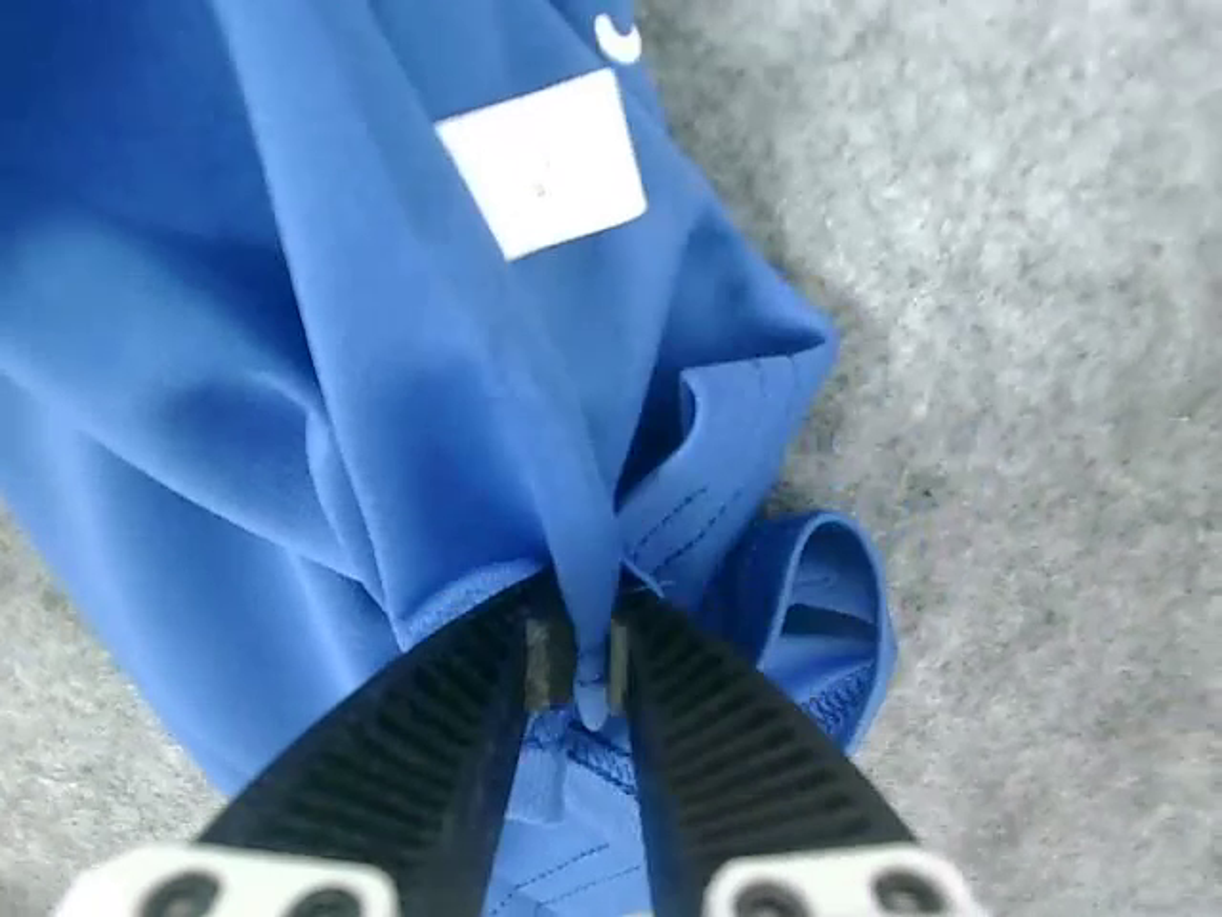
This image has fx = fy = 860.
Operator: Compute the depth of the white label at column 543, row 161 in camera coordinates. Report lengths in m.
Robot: about 0.12 m
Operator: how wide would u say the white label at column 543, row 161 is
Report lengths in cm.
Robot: about 2 cm
